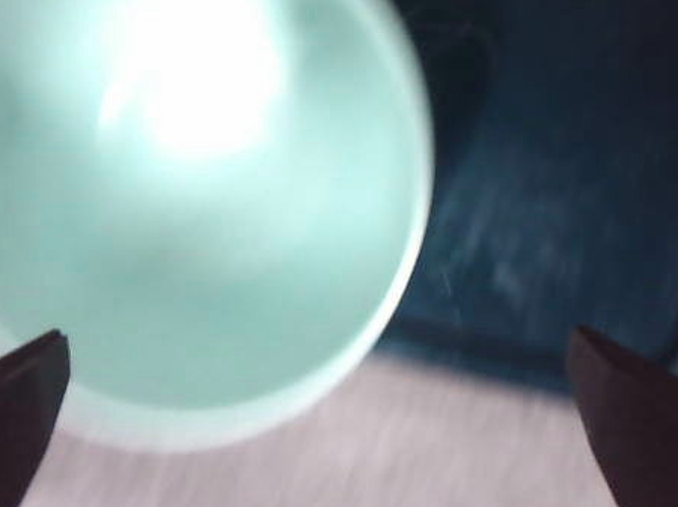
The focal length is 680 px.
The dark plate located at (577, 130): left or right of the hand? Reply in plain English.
Should be right.
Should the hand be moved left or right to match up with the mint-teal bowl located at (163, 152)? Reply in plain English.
Left, I think.
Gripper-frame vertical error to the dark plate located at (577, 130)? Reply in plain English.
18 mm up in the wrist view.
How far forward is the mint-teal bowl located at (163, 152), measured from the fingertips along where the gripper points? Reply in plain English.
85 mm along the approach axis.
